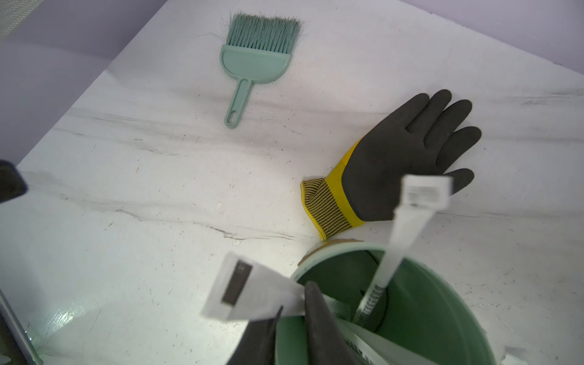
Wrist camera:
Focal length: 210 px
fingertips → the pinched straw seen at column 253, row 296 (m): 0.039
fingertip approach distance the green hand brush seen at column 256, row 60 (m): 0.313
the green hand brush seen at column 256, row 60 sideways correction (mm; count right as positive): -55
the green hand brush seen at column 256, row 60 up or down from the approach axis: up
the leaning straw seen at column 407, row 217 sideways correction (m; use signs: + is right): +0.046
